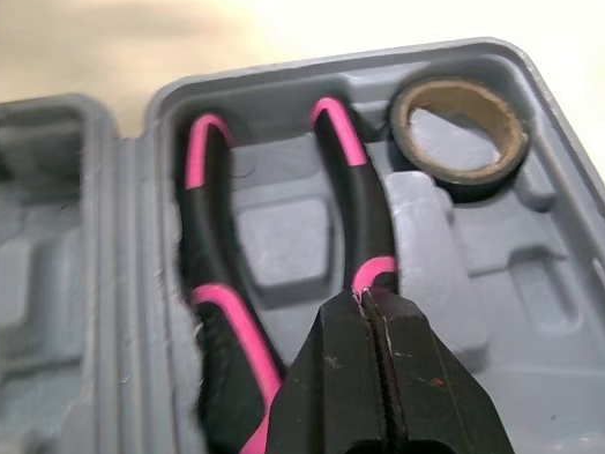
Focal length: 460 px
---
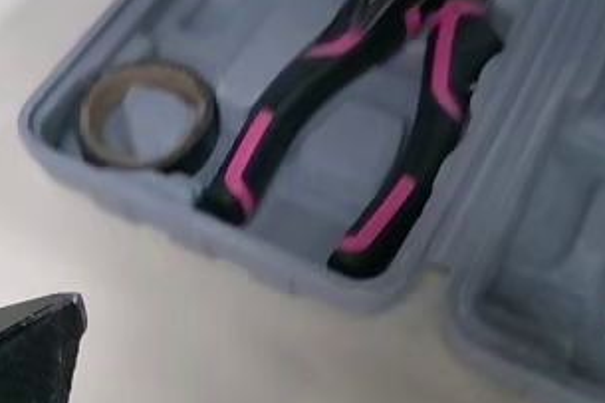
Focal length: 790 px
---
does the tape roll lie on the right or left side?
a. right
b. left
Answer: b.
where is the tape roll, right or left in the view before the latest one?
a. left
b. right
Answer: b.
